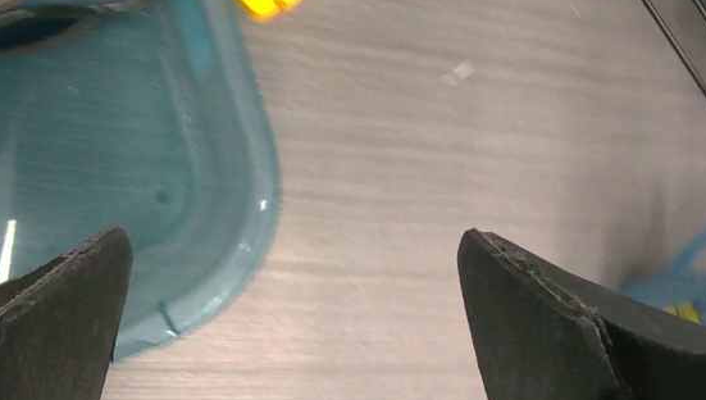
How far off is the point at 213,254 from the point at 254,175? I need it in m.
Close to 0.096 meters.
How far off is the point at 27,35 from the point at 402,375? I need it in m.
Close to 0.308 meters.
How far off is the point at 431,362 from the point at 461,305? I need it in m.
Close to 0.044 meters.
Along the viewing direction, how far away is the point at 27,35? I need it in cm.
I'd estimate 26.9 centimeters.
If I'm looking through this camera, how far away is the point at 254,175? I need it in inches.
Around 10.6 inches.
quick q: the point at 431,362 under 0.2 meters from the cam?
no
